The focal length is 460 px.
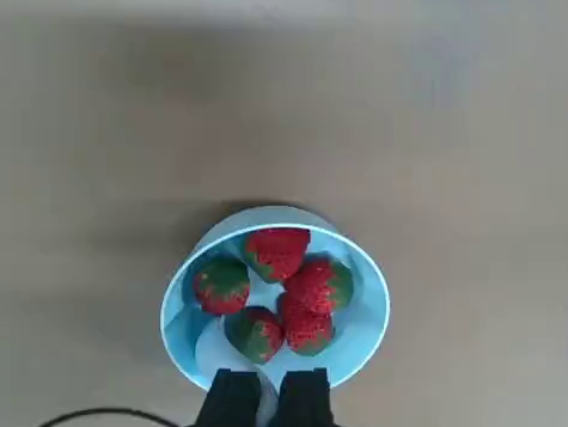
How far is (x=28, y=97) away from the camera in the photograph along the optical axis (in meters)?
0.220

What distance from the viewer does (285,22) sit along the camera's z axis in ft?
0.729

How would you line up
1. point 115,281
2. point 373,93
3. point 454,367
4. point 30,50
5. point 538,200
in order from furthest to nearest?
point 454,367, point 538,200, point 115,281, point 373,93, point 30,50

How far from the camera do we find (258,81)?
0.232m

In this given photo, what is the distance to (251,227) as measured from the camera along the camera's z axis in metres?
0.210

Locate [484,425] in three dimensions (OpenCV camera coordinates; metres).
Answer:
(0.171, 0.181, 0.374)

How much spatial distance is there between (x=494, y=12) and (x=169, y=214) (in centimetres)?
19.7

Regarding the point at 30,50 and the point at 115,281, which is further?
the point at 115,281

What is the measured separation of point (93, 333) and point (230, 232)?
129mm

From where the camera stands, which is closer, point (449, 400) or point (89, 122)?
point (89, 122)

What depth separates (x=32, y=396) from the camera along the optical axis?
29.2 centimetres

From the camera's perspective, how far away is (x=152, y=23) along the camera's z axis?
0.705 feet

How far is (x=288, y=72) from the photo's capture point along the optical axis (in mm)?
232

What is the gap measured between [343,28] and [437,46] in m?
0.050

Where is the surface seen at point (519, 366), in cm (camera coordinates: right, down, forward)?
(18.6, 12.1, 35.0)

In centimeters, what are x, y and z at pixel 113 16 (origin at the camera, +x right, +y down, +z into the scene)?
(-7.5, -8.6, 21.1)

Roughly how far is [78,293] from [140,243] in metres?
0.049

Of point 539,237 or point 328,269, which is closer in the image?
point 328,269

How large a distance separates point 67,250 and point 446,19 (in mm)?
230

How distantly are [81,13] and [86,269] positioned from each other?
0.130m

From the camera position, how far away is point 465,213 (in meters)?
0.282

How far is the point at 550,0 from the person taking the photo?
236 mm

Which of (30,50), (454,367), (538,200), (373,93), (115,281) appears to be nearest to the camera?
(30,50)
